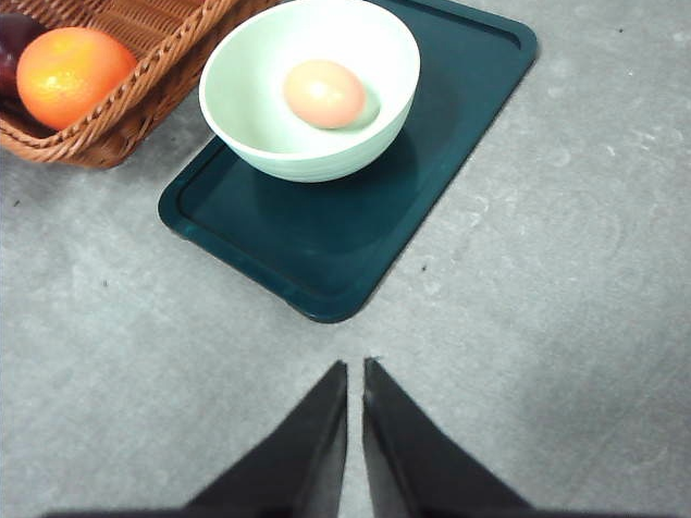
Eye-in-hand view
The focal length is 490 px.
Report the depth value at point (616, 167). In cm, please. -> 30.9 cm.
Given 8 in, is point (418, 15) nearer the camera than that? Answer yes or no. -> No.
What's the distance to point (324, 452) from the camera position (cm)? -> 8.2 cm.
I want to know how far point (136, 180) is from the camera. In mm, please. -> 360 mm.
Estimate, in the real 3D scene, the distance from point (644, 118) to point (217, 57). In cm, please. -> 28.1 cm.
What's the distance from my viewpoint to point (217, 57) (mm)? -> 315 mm.
